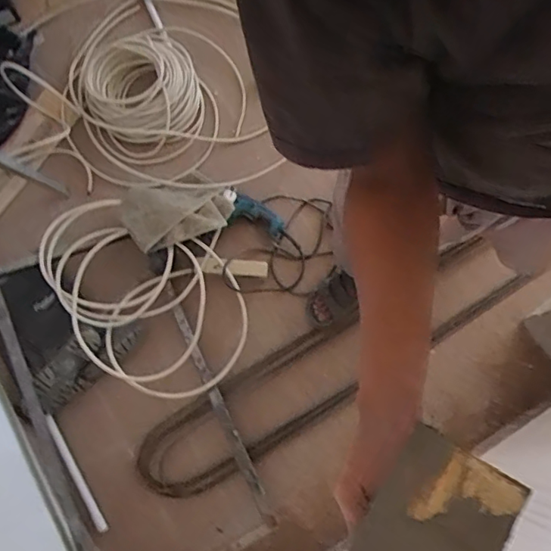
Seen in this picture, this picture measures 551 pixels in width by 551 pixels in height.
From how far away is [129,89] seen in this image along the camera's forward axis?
64.13 inches

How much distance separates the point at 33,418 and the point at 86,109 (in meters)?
0.922

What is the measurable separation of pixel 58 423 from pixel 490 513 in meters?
1.233

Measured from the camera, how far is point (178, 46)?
1.641 metres

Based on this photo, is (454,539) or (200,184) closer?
(454,539)

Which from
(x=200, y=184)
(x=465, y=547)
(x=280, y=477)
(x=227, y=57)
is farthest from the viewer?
(x=227, y=57)

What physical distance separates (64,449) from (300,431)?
604mm

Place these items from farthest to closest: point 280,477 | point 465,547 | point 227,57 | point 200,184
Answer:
point 227,57 > point 200,184 > point 280,477 > point 465,547

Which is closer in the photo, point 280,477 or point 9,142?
point 280,477

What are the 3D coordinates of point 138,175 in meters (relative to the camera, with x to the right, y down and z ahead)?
(-0.427, -0.309, 1.630)

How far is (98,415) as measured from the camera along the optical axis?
1.404m

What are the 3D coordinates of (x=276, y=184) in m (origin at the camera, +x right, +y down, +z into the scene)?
(0.003, -0.266, 1.527)

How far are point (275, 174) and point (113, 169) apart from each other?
1.663 feet

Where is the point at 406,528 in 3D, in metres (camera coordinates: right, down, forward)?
(0.089, 0.173, 0.359)

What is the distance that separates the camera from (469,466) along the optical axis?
365 mm

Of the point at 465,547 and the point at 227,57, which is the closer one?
the point at 465,547

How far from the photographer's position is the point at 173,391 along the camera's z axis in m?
1.323

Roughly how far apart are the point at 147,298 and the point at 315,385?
20.19 inches

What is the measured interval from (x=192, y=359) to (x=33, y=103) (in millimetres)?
953

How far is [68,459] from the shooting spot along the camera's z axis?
131.8 cm

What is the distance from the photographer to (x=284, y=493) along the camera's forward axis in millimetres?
1337

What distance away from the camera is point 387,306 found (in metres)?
0.488

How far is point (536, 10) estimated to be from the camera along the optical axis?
0.912 feet
